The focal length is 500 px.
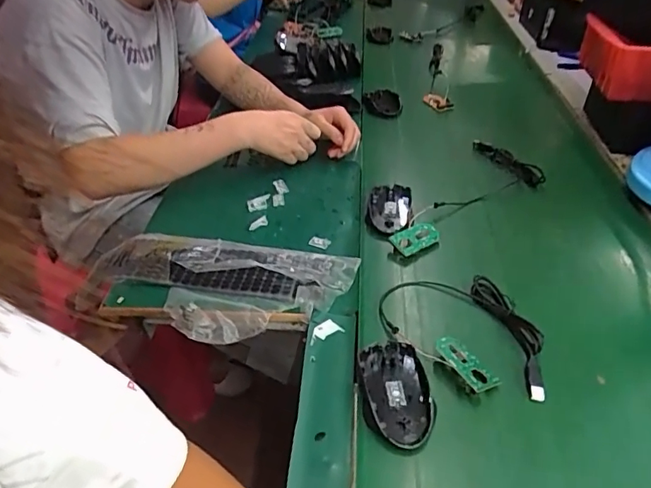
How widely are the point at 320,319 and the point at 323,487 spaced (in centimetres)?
18.1

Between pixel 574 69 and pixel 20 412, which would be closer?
pixel 20 412

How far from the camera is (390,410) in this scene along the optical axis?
47.2 cm

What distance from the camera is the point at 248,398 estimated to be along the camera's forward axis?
1.341 m

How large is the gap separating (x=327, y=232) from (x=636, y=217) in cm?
44.5

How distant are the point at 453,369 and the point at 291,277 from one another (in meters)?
0.214

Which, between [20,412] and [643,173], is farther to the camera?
[643,173]

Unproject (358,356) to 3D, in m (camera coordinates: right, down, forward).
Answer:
(0.034, 0.116, 0.520)

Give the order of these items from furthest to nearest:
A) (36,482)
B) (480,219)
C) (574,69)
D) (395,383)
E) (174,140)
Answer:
1. (574,69)
2. (174,140)
3. (480,219)
4. (395,383)
5. (36,482)

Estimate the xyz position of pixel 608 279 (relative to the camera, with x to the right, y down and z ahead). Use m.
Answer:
(0.365, 0.046, 0.650)

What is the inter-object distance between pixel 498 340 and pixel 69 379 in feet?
1.364

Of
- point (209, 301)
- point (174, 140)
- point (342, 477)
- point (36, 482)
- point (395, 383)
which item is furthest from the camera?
point (174, 140)

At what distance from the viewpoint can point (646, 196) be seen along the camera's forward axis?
2.346ft

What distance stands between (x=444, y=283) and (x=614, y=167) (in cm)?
44.0

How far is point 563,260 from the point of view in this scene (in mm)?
672

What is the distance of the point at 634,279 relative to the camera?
25.26 inches

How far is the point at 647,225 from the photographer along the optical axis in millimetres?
702

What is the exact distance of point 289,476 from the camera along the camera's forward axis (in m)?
0.432

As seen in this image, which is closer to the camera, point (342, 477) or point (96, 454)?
point (96, 454)

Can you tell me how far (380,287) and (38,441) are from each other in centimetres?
39.9

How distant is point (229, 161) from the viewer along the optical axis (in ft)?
2.707

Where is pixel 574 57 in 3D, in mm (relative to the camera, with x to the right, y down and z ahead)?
(611, -457, 1234)

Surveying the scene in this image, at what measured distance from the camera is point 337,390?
0.499 m
